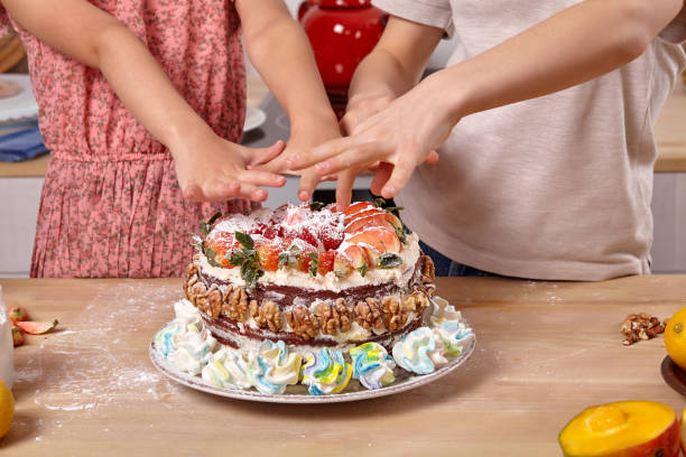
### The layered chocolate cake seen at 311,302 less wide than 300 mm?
Yes.

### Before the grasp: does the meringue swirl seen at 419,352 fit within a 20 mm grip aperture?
No.

